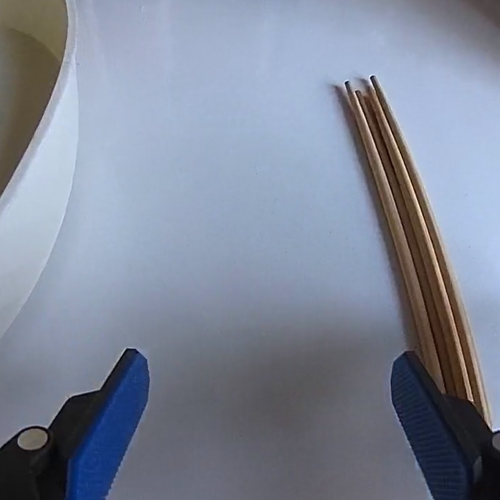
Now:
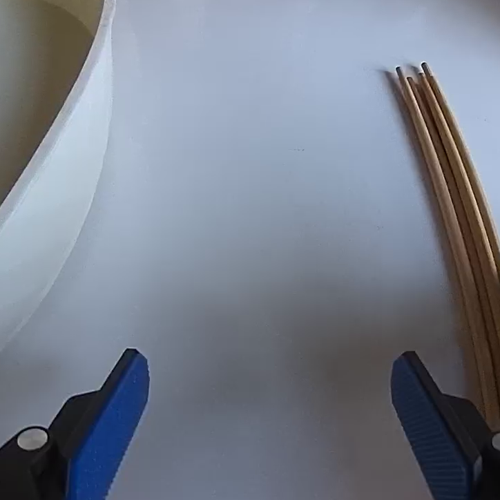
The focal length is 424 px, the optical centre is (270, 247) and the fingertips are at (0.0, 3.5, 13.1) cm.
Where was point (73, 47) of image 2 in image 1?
[43, 74]
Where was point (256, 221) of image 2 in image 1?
[216, 234]
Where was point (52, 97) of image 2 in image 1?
[25, 120]
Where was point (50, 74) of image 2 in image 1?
[23, 99]
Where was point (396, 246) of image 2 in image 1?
[345, 257]
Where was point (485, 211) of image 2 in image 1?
[431, 221]
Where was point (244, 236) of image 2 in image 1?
[206, 249]
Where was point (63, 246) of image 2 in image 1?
[39, 260]
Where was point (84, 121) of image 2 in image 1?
[56, 140]
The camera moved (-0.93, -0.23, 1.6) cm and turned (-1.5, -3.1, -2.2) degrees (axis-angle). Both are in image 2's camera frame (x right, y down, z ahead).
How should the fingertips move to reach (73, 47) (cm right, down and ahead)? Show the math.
Match in image 1: (43, 74)
Lens distortion: noticeable, but triangulation still works here
Corrected for the turn = (43, 74) rotated by (1.5, 3.1, 2.2) degrees = (76, 58)
Shift in y = 58 - 47 = 11 px
Pixels from centre = 58 - 247 = -189 px
Depth = (focal length * move down - pixels from centre * move ahead) / shift = (424 * (-0.23) - (-189) * 1.6) / 11 = (-97.52 - (-302.4)) / 11 = 204.88 / 11 = 18.6 cm
Right of the camera: about -10.3 cm
Down from the camera: about -10.5 cm
From the fingertips = (right, down, depth) - fingertips = (-10.3, -10.5, 18.6) - (0.0, 3.5, 13.1) = (-10.3, -14.0, 5.5) cm
Between the fingers? no
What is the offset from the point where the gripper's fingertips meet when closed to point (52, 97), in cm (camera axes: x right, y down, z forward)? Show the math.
Match in image 1: (25, 120)
Lens distortion: too large to triangulate
Depth by eye: about 17.5 cm
Right of the camera: about -10.5 cm
Down from the camera: about -7.2 cm
From the fingertips = (right, down, depth) - fingertips = (-10.5, -7.2, 17.5) - (0.0, 3.5, 13.1) = (-10.5, -10.7, 4.4) cm
Between the fingers? no
